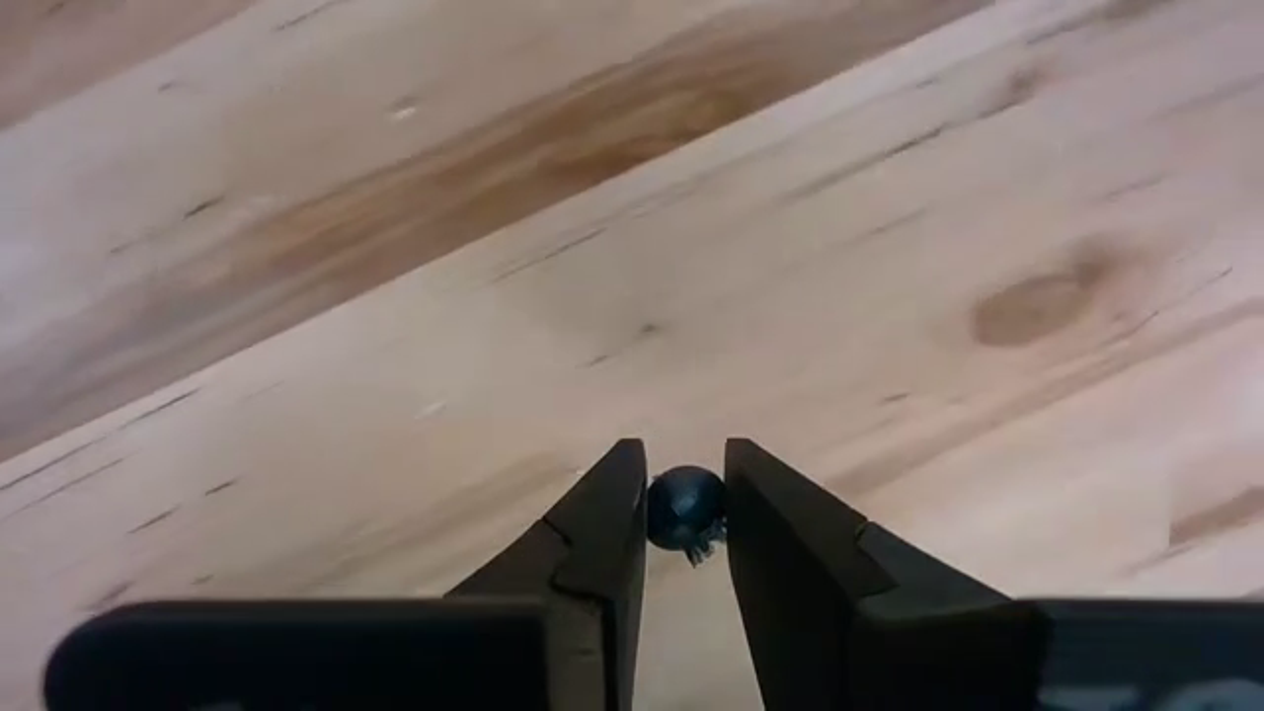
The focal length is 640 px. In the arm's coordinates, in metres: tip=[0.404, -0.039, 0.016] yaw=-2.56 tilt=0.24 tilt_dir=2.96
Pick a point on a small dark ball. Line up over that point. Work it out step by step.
Small dark ball: pixel (686, 492)
Where the gripper would land: (695, 472)
Offset right in the picture ≈ -0.003 m
Offset up in the picture ≈ -0.001 m
Picture right, in the arm's axes = (cos(yaw), sin(yaw)) = (cos(-2.56), sin(-2.56)) = (-0.836, -0.549)
Picture up, in the arm's axes = (-sin(yaw), cos(yaw)) = (0.549, -0.836)
Move = offset right * picture right + offset up * picture up = -0.003 * (-0.836, -0.549) + (-0.001) * (0.549, -0.836) = (0.002, 0.002) m
New position = tip + move = (0.404, -0.039) + (0.002, 0.002) = (0.406, -0.037) m
Distance to move = sqrt(0.002^2 + 0.002^2) = 0.003 m
Already lined up (within 0.02 m)? 0.003 < 0.02, so yes
